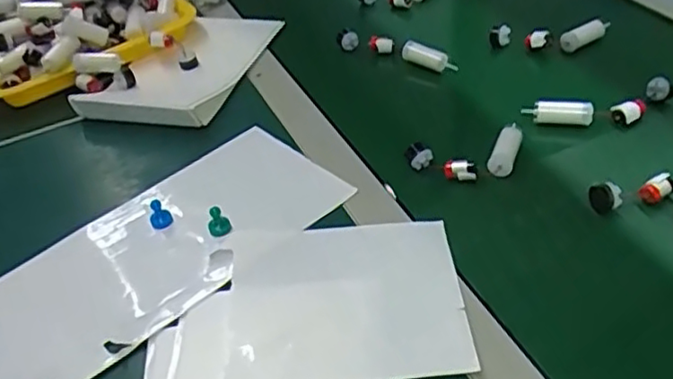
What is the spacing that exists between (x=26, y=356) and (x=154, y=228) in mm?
144

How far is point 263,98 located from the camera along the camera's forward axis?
2.408 ft

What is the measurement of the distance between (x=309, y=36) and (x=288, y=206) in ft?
1.05

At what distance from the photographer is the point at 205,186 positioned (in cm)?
61.1

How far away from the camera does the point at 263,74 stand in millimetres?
758

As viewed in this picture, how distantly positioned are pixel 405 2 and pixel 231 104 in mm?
288

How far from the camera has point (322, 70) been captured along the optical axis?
77.7 centimetres

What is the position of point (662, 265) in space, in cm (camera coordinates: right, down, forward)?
(24.7, 5.8, 49.5)

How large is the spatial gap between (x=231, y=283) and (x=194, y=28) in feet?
1.45

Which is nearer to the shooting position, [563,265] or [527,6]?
[563,265]

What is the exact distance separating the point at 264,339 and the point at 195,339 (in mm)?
54

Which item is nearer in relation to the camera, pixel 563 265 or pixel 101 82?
pixel 563 265

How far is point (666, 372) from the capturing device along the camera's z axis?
50.2 centimetres

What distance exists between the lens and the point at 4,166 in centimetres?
74.5

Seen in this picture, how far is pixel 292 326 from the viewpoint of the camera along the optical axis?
462 millimetres

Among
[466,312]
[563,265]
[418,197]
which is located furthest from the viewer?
[418,197]

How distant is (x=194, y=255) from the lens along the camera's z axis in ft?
1.76

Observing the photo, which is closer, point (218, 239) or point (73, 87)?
point (218, 239)

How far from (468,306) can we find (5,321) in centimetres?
35.7

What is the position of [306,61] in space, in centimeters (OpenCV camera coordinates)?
(-3.6, -15.4, 78.7)

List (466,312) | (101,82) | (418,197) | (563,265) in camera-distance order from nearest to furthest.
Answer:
(466,312), (563,265), (418,197), (101,82)

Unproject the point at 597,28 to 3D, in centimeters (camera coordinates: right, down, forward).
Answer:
(29.1, -18.0, 72.8)

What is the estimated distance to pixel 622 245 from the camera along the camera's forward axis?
1.697ft
